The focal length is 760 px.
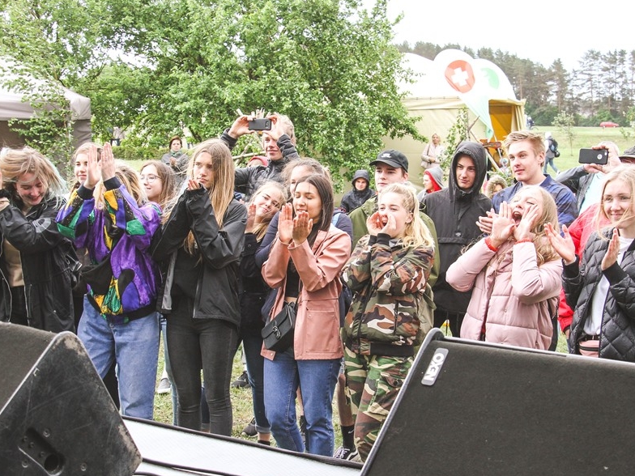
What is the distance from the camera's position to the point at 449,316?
13.7ft

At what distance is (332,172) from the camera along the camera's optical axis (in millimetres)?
11169

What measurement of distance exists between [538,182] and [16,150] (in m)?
2.80

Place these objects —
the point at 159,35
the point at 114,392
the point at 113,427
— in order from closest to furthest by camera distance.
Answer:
the point at 113,427
the point at 114,392
the point at 159,35

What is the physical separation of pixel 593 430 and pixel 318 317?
6.50ft

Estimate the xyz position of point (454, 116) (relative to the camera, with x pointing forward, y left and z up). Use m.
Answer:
(14.41, -2.62, 2.31)

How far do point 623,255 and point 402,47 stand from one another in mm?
29112

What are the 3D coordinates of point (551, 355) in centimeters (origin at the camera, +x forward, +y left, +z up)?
(169, -52, -26)

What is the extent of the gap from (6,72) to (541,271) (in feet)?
31.3

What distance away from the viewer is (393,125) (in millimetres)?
12883

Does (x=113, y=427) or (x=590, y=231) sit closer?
(x=113, y=427)

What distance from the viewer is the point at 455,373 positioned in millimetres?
1772

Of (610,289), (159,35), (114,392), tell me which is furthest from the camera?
(159,35)

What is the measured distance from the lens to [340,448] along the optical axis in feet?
13.6

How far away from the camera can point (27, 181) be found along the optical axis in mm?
3858

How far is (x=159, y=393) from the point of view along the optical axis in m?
5.11

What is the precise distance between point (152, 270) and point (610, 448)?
2.59m

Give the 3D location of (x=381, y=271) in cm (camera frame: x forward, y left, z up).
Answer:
(331, -28, -15)

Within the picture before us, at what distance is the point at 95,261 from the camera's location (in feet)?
12.0

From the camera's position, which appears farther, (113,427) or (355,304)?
(355,304)

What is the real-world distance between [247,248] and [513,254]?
51.0 inches

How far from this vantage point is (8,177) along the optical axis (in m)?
3.85
